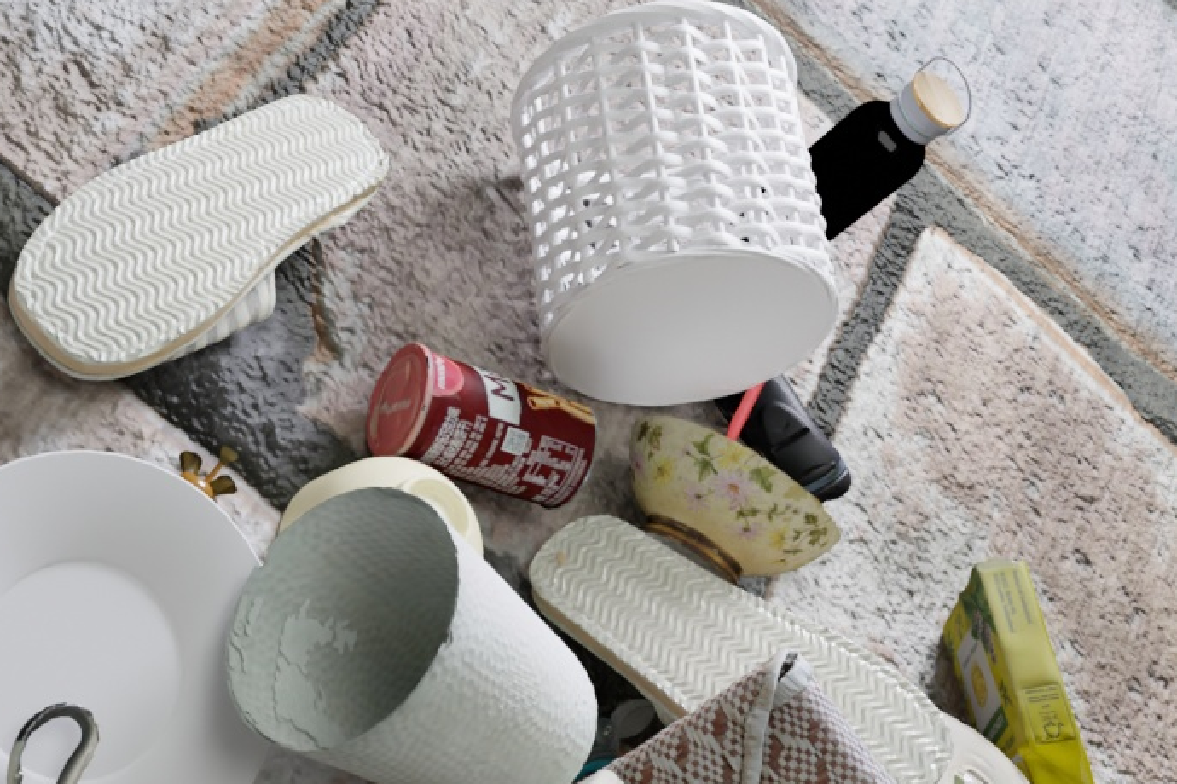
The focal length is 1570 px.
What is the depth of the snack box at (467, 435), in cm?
93.1
